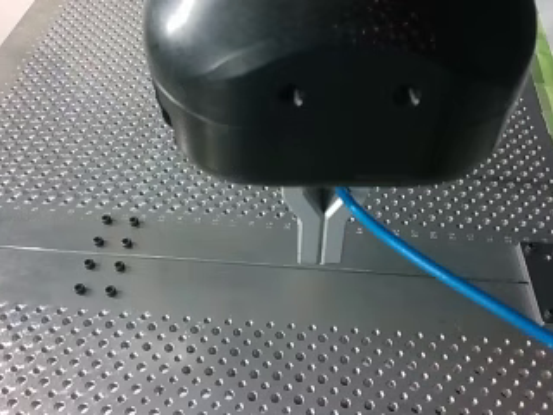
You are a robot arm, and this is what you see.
The spot at pixel [370, 327] appears at a camera distance of 0.49 m.
The estimated depth of the spot at pixel [515, 293] from the camera is 0.52 m.
A string stretched from the spot at pixel [521, 374] to the spot at pixel [370, 327] would measure 0.14 m.
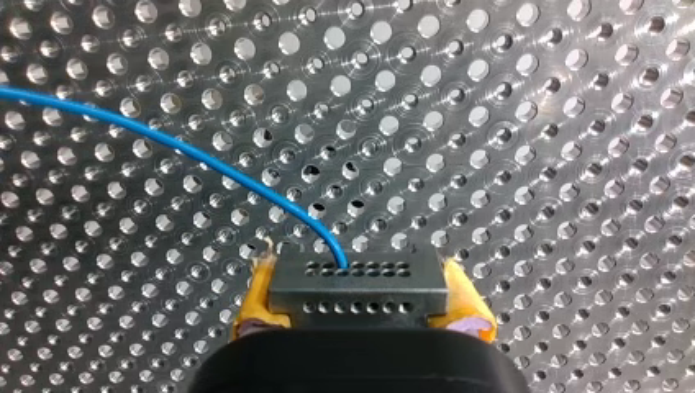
The spot at pixel [477, 99] appears at a camera distance of 0.22 m.
The estimated depth of the spot at pixel [667, 234] from the camera is 0.24 m.
A string stretched from the spot at pixel [169, 298] to the spot at pixel [248, 254] would measure 0.06 m.
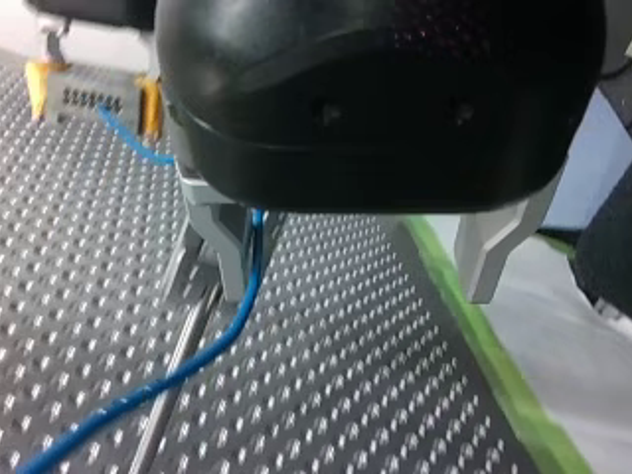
The spot at pixel [301, 392] appears at a camera distance of 0.35 m.
The estimated depth of the spot at pixel [565, 431] from the camera is 0.44 m.
A string stretched from the spot at pixel [565, 431] to the spot at pixel [91, 305] would measure 0.34 m.
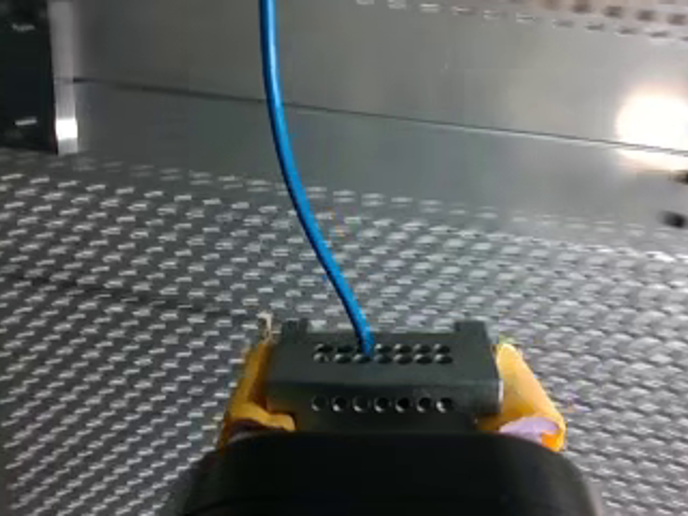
The spot at pixel [652, 469] appears at a camera distance of 0.49 m.
The estimated depth of the spot at pixel [560, 250] from the camera is 0.44 m.
A string stretched from the spot at pixel [560, 250] to the spot at pixel [364, 121] would measure 0.16 m.
